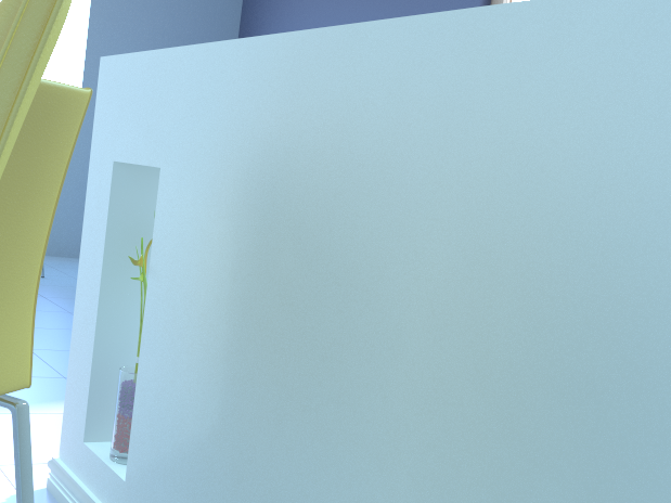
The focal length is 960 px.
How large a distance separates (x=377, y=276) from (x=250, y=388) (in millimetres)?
293

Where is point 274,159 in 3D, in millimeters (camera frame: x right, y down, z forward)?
(-72, -109, 1168)

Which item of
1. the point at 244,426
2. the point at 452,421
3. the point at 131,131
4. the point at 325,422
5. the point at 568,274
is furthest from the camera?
the point at 131,131

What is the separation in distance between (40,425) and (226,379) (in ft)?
3.79

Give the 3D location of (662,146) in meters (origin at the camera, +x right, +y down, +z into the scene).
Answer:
(0.23, -0.07, 0.67)

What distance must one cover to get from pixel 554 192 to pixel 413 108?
218 millimetres

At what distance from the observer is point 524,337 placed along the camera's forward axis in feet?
2.54

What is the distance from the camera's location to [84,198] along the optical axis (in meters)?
6.06

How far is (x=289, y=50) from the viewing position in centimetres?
116

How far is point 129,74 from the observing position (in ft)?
5.33

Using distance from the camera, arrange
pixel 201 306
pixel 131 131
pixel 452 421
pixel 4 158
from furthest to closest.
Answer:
pixel 131 131 → pixel 201 306 → pixel 452 421 → pixel 4 158

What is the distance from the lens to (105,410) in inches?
67.0

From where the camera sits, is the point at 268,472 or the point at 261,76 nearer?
the point at 268,472

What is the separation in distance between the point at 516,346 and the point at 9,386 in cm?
65

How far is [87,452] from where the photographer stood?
1.67 metres

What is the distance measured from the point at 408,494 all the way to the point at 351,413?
0.12m

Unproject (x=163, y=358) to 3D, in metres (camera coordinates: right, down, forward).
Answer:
(-0.25, 0.16, 1.41)

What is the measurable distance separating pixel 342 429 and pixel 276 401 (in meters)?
0.14

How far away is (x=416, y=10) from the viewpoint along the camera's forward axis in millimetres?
4764

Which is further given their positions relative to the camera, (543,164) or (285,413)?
(285,413)

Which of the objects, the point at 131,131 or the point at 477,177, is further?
the point at 131,131

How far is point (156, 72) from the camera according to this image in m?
1.52

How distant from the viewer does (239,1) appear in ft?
21.1
